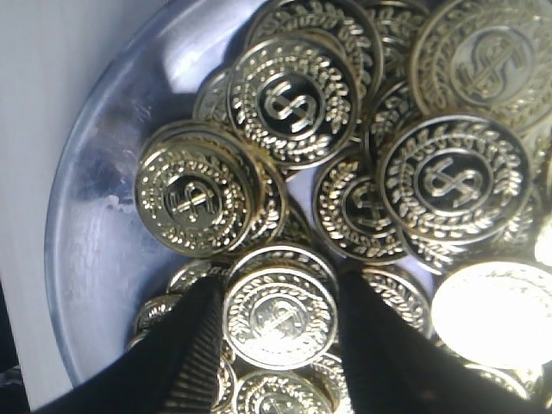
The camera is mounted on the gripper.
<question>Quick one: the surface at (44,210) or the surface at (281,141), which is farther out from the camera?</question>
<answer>The surface at (44,210).</answer>
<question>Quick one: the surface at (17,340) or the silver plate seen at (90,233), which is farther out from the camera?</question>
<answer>The surface at (17,340).</answer>
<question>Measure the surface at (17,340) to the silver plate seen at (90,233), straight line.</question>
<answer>Approx. 68 millimeters.</answer>
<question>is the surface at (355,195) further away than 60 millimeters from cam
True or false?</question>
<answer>True.</answer>
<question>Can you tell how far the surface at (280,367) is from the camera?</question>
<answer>Approx. 128 millimeters.</answer>
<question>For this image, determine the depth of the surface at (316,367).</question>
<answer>Approx. 130 millimeters.</answer>
